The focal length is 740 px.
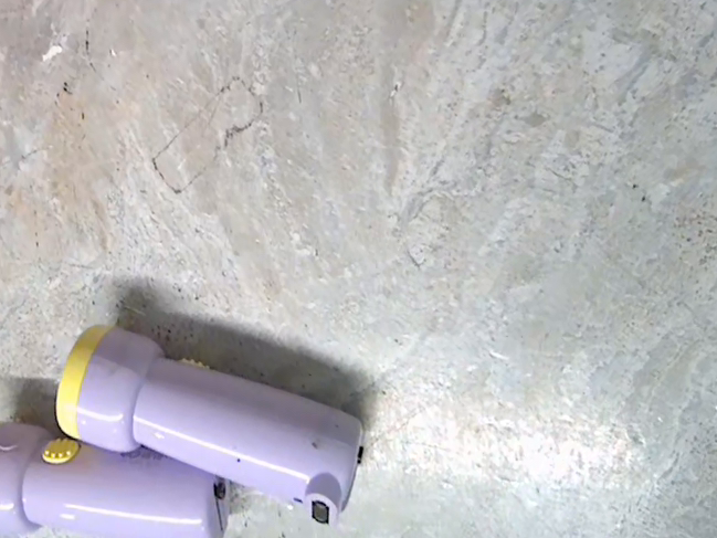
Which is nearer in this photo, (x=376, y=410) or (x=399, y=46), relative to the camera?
(x=399, y=46)

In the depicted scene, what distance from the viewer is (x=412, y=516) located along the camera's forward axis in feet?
1.078

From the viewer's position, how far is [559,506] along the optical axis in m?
0.318

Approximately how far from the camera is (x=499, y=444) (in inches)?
12.46

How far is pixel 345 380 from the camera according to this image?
321mm

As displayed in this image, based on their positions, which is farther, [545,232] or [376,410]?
[376,410]

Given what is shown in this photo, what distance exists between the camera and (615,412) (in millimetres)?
307

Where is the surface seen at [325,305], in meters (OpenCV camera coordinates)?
(-0.016, 0.013, 0.316)

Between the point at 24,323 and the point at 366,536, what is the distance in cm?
17.8

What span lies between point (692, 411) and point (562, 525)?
6.1cm

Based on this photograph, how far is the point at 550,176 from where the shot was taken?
0.959 ft

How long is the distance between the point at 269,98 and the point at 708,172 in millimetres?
154

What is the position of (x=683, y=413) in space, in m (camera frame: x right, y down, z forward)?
(0.107, 0.044, 0.304)

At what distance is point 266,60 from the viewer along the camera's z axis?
297 millimetres

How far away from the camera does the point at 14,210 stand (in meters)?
0.330

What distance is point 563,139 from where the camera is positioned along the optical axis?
0.949ft

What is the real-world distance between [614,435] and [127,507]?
0.187m

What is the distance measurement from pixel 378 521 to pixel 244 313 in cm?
9.5

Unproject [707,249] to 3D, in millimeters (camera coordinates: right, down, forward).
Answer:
(113, -9, 291)

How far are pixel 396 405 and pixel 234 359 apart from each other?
0.068m
